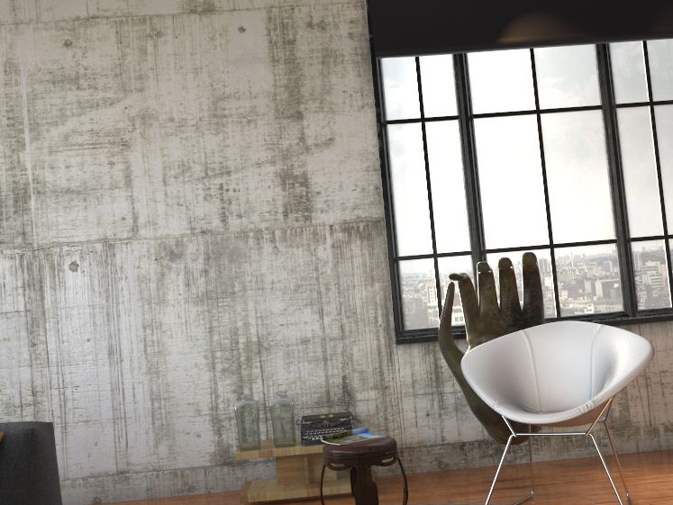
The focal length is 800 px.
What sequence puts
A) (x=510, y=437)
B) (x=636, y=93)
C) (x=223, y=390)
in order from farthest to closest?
(x=636, y=93) → (x=223, y=390) → (x=510, y=437)

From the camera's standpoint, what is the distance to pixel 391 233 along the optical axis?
5.95m

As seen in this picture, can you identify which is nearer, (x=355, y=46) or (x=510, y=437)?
(x=510, y=437)

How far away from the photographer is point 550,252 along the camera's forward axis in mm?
6017

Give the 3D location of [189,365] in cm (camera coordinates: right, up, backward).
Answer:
(-106, -82, -575)

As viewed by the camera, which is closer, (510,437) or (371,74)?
(510,437)

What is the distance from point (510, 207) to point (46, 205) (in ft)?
11.2

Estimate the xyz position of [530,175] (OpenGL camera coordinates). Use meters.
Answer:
(1.47, 0.59, -6.06)

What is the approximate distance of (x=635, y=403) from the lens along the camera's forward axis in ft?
19.1

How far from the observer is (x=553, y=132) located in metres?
6.10

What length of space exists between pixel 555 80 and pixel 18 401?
4.62m

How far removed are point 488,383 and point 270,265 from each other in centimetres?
203

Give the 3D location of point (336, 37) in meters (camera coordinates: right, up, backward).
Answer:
(0.00, 1.61, -5.99)

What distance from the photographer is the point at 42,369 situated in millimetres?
5716

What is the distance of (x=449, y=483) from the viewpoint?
17.4ft

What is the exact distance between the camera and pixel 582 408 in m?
3.99

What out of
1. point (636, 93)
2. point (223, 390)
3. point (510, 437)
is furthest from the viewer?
point (636, 93)

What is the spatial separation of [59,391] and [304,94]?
9.14ft

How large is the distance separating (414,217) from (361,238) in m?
0.46

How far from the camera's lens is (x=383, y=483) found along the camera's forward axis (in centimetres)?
548

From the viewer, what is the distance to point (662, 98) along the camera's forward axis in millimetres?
6149

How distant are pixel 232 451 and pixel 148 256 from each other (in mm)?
1535

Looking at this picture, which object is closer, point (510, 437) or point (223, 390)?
point (510, 437)
